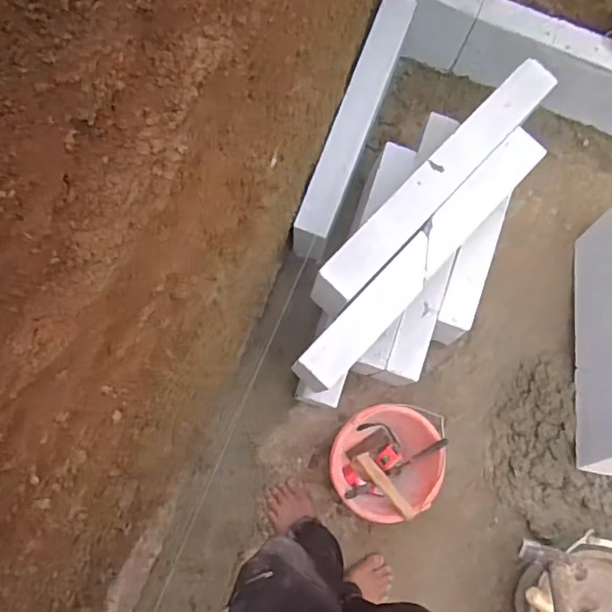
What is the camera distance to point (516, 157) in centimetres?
100.6

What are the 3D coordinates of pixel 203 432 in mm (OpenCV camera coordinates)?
(-232, 288, 1200)

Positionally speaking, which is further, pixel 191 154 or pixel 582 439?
pixel 582 439

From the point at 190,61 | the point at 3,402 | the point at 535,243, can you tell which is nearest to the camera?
the point at 3,402

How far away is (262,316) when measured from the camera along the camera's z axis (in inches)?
49.48

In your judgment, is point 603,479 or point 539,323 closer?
point 603,479

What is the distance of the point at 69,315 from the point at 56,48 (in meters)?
0.19

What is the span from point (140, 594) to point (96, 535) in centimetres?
55.1

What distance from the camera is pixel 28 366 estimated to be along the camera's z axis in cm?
40.3

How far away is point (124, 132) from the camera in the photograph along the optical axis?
0.41 meters

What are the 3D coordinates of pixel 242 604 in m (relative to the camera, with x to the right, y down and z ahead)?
(-0.066, 0.311, 0.540)

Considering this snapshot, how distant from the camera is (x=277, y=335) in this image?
1253mm

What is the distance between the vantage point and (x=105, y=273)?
44.3 cm

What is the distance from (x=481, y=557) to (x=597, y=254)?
766 mm

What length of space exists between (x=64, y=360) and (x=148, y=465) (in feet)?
1.32

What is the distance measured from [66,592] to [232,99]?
0.62 meters

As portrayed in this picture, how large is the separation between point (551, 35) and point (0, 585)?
1.45m

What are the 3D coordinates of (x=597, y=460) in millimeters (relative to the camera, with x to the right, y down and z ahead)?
(586, 312, 1050)

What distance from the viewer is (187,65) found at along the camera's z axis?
44.3cm

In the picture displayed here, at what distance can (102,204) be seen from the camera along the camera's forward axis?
0.42 meters

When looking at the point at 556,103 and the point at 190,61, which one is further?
the point at 556,103

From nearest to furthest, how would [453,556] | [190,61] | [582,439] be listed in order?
[190,61] → [582,439] → [453,556]

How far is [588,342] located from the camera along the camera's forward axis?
118.9 cm
